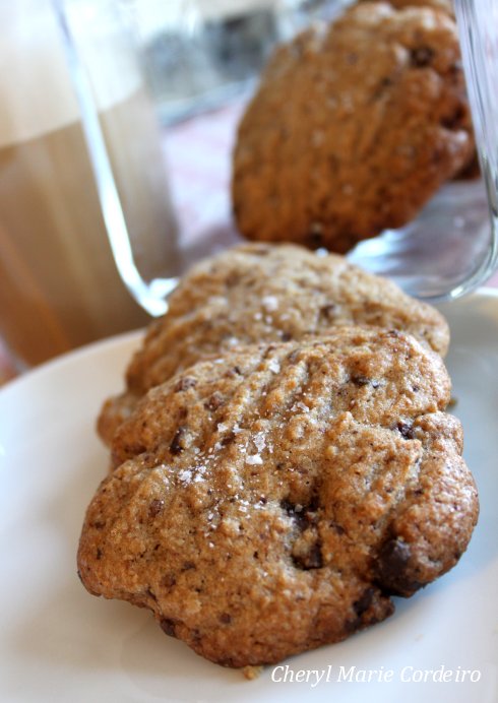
Tell me how far into the scene the chocolate chip at (395, 568) sits, measured from the camera. Report lengths in m. Roughly is fine.
~0.19 metres.
Not the length, the width: how wide is the cookie at (283, 495)? Report lengths in m. Roughly is fine.
~0.07 metres.
Guess how far the cookie at (283, 495) is from the lens. Report lengths in m. Roughly is fine.
~0.21 metres.
